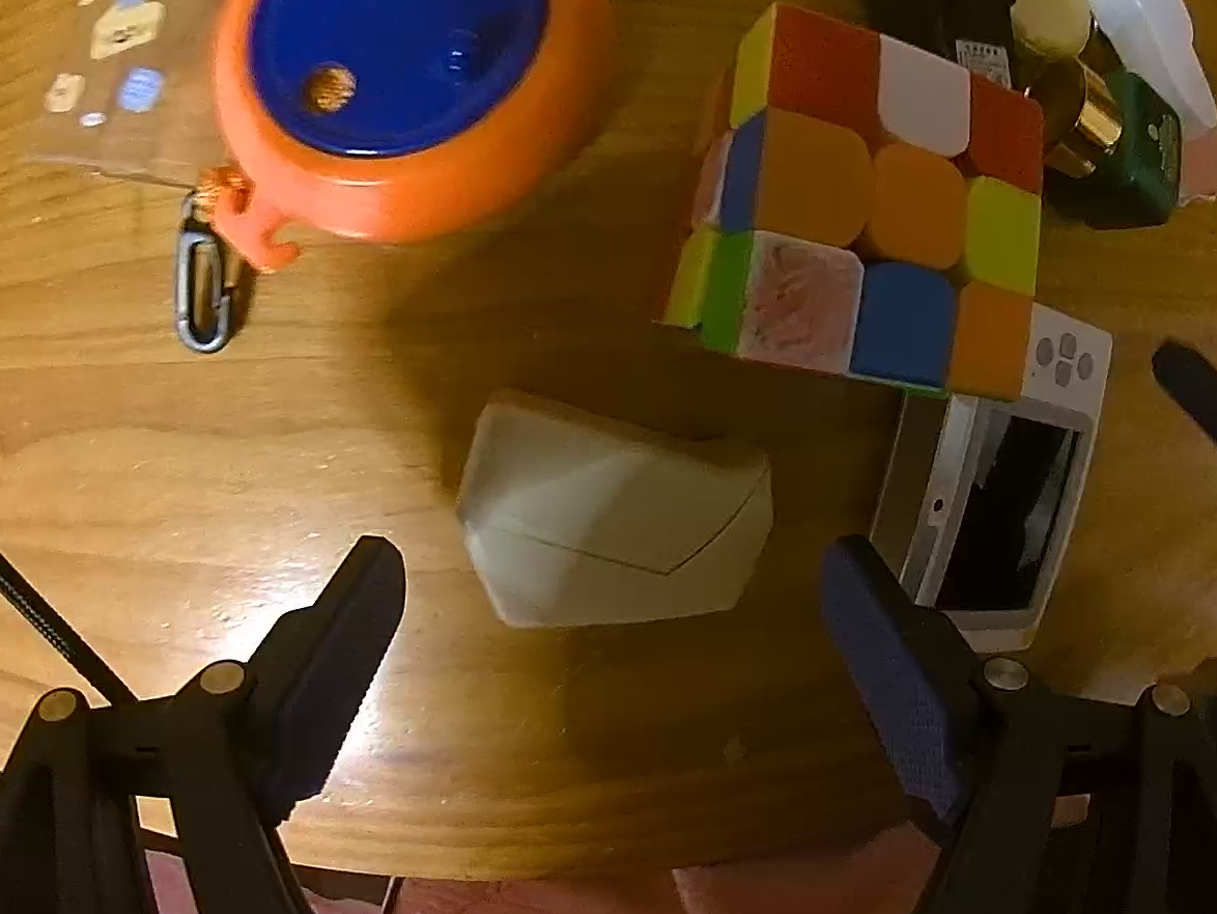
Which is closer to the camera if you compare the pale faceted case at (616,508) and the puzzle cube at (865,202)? That's the puzzle cube.
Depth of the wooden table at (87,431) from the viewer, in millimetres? Maybe 127 mm.
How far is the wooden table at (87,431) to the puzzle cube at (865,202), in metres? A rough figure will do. About 0.18 m, straight-line.
